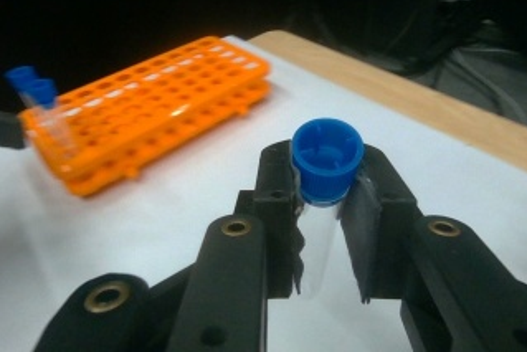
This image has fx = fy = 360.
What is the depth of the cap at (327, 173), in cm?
8.7
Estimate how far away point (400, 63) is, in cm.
160.7
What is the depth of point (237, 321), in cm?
4.8
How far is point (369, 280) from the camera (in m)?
0.080
